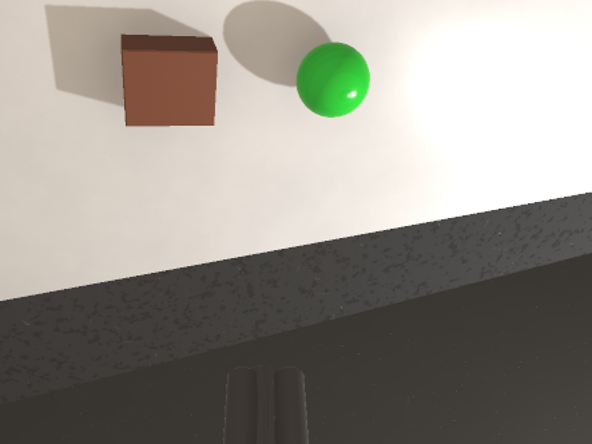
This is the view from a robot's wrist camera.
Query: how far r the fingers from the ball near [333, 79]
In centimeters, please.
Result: 19.4cm
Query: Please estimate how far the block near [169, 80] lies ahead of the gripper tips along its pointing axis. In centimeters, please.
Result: 18.6cm
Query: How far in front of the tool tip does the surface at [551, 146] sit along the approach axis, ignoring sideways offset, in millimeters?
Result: 271mm
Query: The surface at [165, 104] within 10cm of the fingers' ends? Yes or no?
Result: No
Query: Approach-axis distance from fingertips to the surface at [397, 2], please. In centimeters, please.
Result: 24.1cm
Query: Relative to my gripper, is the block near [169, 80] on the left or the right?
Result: Left
